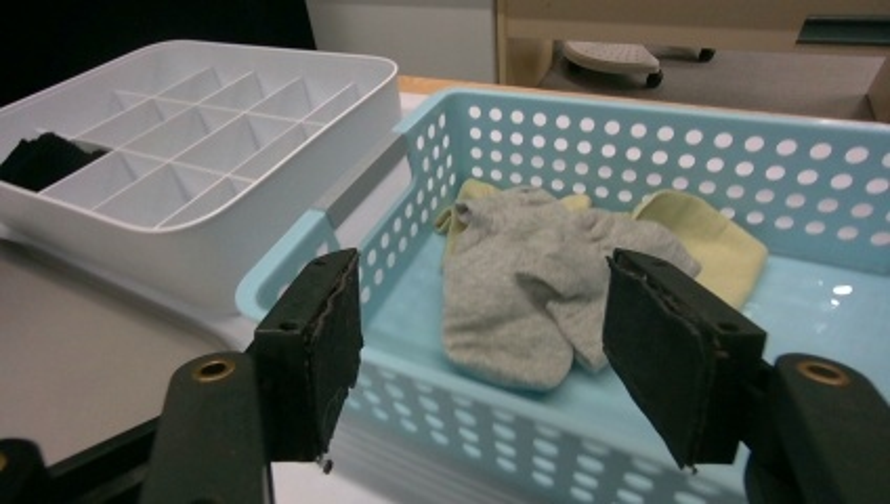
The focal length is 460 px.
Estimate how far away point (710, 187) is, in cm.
27.0
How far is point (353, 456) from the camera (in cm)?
21.4
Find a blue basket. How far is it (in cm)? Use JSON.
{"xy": [792, 173], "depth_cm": 24.7}
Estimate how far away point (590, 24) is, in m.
1.352
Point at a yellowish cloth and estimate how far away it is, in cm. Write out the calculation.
Location: (721, 246)
Opposite edges: (646, 201), (755, 280)
Apparent size = √((755 − 646)² + (280 − 201)²) = 135 px
True size ≈ 7.4 cm
Distance = focal length × true size ÷ apparent size = 460 × 7.4 ÷ 135 = 25.2 cm
